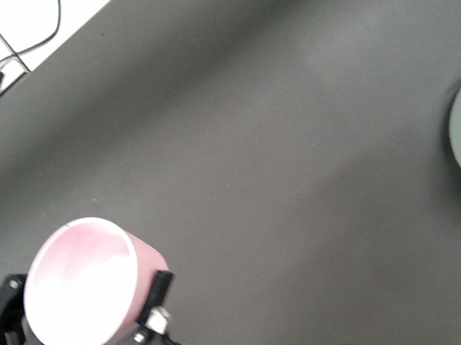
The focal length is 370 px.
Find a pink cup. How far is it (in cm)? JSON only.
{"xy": [93, 270], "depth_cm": 25.4}
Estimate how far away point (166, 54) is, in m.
0.63
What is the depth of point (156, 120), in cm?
65.0
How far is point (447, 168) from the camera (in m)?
0.64
